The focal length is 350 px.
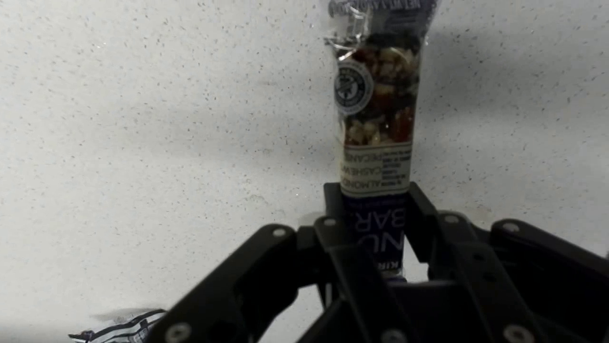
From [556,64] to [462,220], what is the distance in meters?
0.25

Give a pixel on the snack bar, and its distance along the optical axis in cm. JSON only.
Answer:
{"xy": [378, 109], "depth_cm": 12.9}

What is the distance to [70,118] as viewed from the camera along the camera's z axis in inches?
13.80

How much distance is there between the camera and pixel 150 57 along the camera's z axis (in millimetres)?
315

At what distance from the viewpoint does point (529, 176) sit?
1.154 ft

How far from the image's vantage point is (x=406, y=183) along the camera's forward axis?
0.477 ft

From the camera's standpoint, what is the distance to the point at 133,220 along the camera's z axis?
413 millimetres

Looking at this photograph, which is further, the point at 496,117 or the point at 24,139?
the point at 24,139

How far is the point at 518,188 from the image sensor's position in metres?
0.36

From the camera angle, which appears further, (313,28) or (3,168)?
(3,168)

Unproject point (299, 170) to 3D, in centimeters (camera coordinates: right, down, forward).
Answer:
(-0.8, -0.2, 36.4)

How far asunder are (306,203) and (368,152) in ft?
0.83

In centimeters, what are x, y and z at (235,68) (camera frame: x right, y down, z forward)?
(-6.4, -9.4, 31.4)

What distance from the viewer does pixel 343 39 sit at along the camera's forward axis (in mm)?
121

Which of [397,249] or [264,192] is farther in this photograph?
[264,192]

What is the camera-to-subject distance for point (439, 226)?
12.7 cm

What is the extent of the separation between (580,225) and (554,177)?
0.249 ft

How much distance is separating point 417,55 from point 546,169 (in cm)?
30.1
